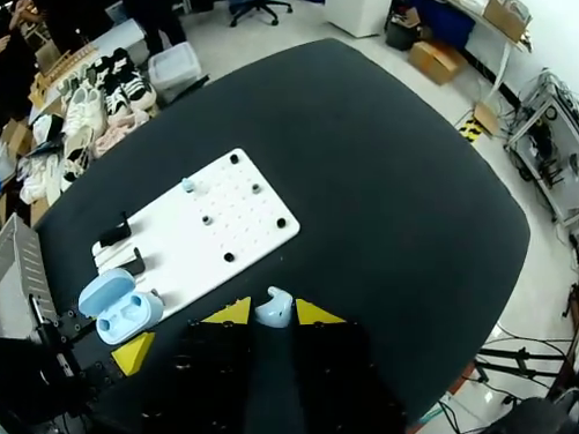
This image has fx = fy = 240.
- how far away is the earbud case at column 119, row 308 from the camera in this shot
- The distance from the camera to the earbud case at column 119, row 308 is 12.2 cm.
- From this vantage point, how far off is the pegboard at column 203, row 229?
- Relative to the camera, the pegboard at column 203, row 229 sits at a depth of 31.6 cm.
- Distance between the pegboard at column 203, row 229 and the earbud case at column 119, row 308 please
- The distance separating the pegboard at column 203, row 229 and the earbud case at column 119, row 308 is roughly 19.9 cm.
- What's the depth of the surface at column 224, row 58 in this frame?
- The estimated depth of the surface at column 224, row 58 from the camera is 156.0 cm.
- Check: the surface at column 197, row 44 nearer than 90 cm to camera? Answer yes or no.
- no
- Please tell me the depth of the surface at column 288, row 393 as seen from the camera.
- Seen from the camera, the surface at column 288, row 393 lies at a depth of 25.6 cm.
- Who's closer to the camera, the surface at column 102, row 36 or the surface at column 312, row 169?
- Checking the surface at column 102, row 36 against the surface at column 312, row 169, the one with less depth is the surface at column 312, row 169.
